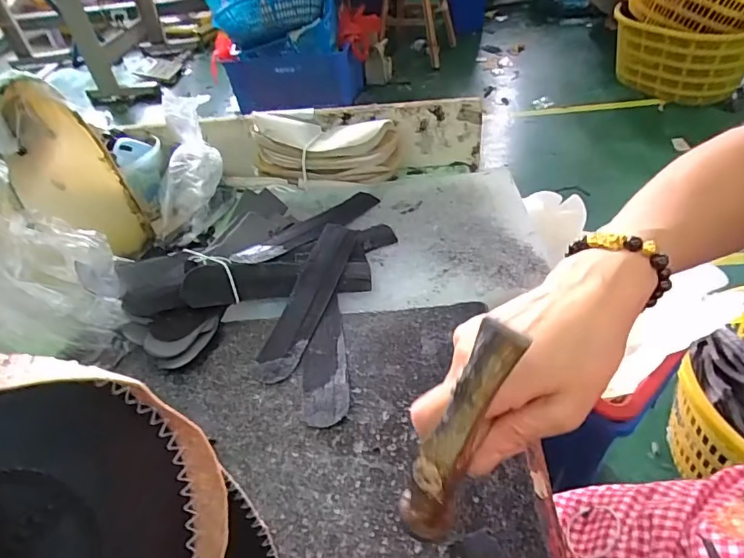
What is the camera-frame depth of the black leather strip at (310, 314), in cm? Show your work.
Edge pixels: (345, 227), (266, 383)
Actual size parallel to the image plane ≈ 15.6 cm
Size in the image = √((345 - 266)² + (383 - 227)²) = 175 px
Focal length ≈ 490 px
Depth = focal length × actual size / size in the image = 490 × 15.6 / 175 = 43.7 cm
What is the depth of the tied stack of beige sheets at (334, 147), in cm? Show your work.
Edge pixels: (252, 136), (400, 145)
Actual size parallel to the image plane ≈ 17.3 cm
Size in the image = √((400 - 252)² + (145 - 136)²) = 148 px
Depth = focal length × actual size / size in the image = 490 × 17.3 / 148 = 57.3 cm
